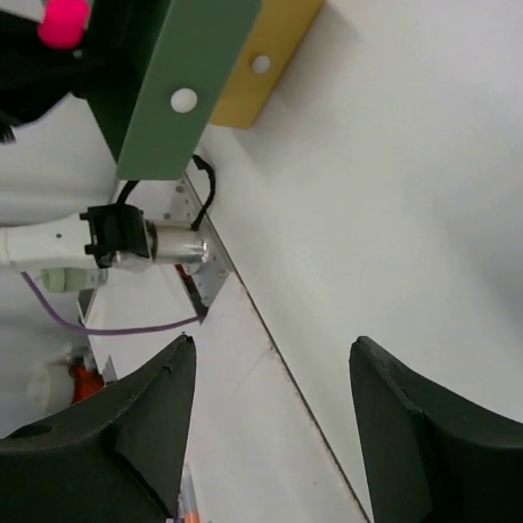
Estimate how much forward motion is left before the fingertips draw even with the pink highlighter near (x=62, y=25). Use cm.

24.8

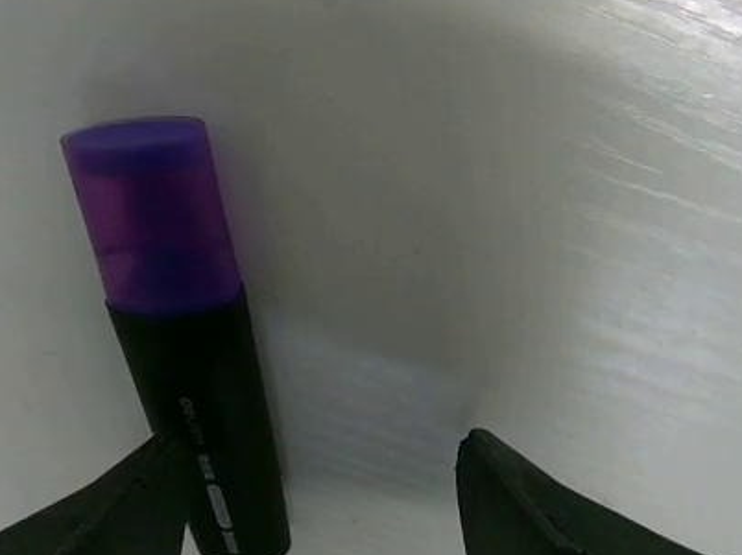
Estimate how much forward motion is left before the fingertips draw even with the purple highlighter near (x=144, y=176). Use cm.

1.8

